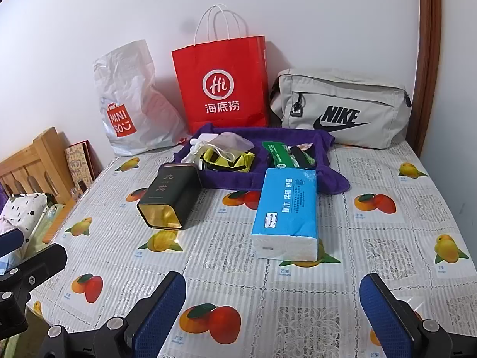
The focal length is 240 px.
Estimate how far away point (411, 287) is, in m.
0.285
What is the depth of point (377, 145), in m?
0.561
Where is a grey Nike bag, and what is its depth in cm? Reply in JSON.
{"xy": [361, 110], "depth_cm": 52.1}
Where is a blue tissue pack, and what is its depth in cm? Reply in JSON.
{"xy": [284, 232], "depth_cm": 30.9}
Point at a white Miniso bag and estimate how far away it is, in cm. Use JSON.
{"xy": [140, 120], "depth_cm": 52.4}
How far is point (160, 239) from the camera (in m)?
0.383
